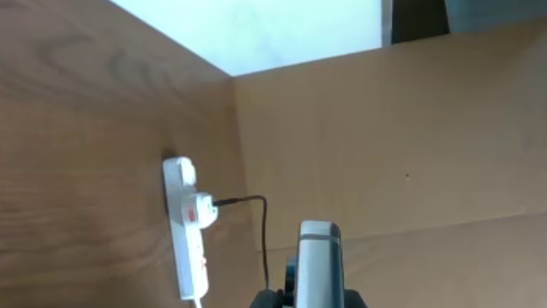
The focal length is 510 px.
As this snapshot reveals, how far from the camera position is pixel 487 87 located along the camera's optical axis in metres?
1.027

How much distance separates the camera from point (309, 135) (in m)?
1.132

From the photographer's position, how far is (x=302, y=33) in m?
0.933

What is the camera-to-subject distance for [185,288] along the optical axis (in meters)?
0.732

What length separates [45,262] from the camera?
473mm

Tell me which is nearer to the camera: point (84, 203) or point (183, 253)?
point (84, 203)

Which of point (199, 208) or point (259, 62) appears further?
point (259, 62)

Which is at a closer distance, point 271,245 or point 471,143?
point 471,143

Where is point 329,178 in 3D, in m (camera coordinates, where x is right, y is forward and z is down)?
(0.125, 1.113, 0.054)

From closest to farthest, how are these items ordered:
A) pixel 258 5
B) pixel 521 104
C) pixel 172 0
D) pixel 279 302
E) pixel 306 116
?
pixel 279 302, pixel 172 0, pixel 258 5, pixel 521 104, pixel 306 116

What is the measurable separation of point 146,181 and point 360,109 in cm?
56.5

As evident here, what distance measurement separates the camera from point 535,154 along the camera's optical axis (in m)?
0.998

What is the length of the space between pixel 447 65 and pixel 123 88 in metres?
0.693

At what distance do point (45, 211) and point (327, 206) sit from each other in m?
0.712

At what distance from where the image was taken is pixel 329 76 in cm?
112.7

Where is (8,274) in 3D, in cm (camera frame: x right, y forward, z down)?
(-21.5, 42.8, 9.8)

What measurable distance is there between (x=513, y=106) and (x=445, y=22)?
0.754ft

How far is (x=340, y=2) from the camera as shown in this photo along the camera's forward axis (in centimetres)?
80.2

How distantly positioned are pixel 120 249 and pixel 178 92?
33.3cm

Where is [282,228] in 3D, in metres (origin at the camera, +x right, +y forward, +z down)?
(0.023, 1.134, 0.166)

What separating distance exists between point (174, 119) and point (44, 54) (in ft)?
1.030

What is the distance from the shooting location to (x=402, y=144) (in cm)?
107.3

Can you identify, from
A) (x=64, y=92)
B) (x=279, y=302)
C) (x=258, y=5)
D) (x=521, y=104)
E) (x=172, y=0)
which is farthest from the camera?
(x=521, y=104)
